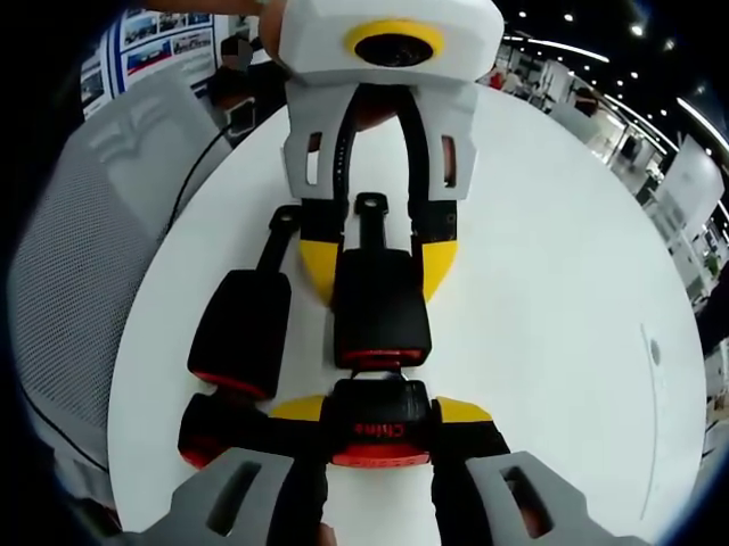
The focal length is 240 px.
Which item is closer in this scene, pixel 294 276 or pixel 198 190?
pixel 294 276

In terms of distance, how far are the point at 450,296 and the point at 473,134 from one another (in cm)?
36.9

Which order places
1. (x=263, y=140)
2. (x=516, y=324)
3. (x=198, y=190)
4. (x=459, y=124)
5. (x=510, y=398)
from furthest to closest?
(x=263, y=140)
(x=198, y=190)
(x=516, y=324)
(x=510, y=398)
(x=459, y=124)

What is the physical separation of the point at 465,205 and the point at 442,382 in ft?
0.596

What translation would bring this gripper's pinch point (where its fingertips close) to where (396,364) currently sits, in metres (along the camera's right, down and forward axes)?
(0.010, -0.016, 0.003)

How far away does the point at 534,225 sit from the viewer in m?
0.231

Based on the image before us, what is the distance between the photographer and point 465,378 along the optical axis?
0.141 m

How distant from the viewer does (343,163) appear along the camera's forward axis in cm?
11.7

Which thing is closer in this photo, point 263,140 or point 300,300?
point 300,300

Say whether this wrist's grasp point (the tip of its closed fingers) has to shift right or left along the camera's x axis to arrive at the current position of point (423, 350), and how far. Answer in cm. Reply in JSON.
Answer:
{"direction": "right", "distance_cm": 2.4}

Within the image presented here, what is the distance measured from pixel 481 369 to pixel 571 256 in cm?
19.6

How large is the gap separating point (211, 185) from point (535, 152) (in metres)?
0.594

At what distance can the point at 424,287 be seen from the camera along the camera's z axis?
15.2cm

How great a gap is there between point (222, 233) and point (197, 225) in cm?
4.2

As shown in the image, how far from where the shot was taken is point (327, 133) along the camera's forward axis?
0.101 metres

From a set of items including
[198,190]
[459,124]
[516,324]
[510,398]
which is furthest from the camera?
[198,190]

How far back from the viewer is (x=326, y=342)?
5.88 inches

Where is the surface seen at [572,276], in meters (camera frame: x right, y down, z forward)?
(0.217, -0.005, 0.195)

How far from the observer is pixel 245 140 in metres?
0.306

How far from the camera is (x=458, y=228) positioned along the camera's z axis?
0.213 meters

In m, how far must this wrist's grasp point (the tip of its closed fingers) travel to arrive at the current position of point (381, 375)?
0.010

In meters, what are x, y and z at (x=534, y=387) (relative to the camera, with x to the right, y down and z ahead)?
(0.120, 0.078, 0.136)

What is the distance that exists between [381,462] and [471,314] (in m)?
0.118

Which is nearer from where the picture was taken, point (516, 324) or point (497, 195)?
point (516, 324)

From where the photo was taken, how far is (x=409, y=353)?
0.406ft

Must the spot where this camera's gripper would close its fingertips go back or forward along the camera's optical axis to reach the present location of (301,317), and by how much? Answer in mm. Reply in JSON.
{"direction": "forward", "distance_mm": 32}

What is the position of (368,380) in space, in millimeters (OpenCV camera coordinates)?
(-2, 51, 118)
